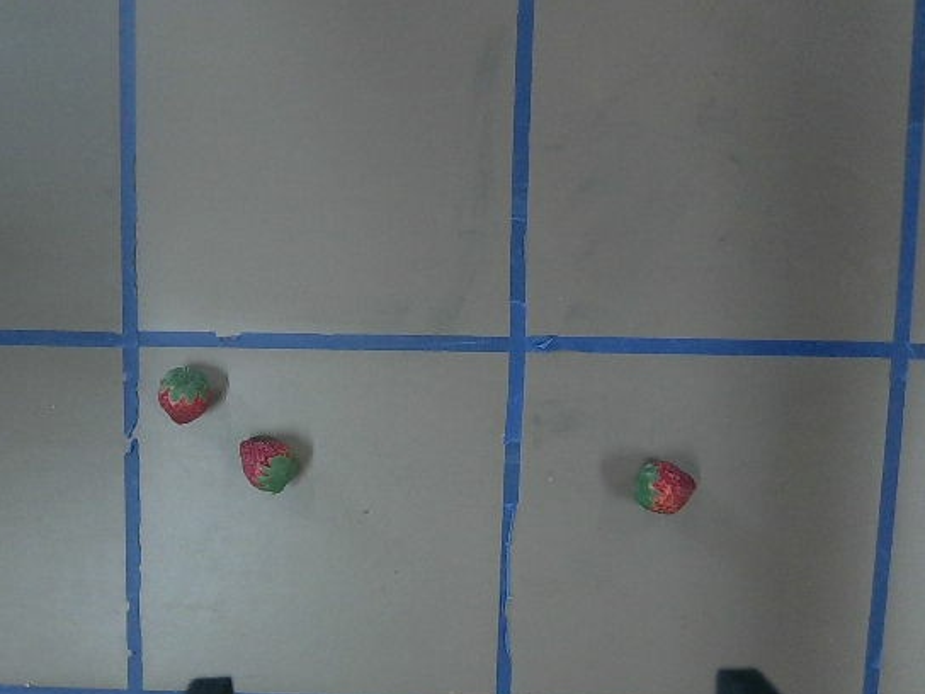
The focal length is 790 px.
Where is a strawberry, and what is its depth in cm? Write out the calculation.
Position in the image: (269, 465)
Endpoints: (246, 441), (287, 482)
Size in pixels = sqrt((287 - 246)^2 + (482 - 441)^2) = 58 px
Actual size ≈ 3.6 cm
Depth = focal length * actual size / size in pixels = 790 * 3.6 / 58 = 49.0 cm
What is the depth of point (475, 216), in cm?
48.3
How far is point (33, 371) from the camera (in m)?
0.500
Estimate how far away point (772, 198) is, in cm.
47.7
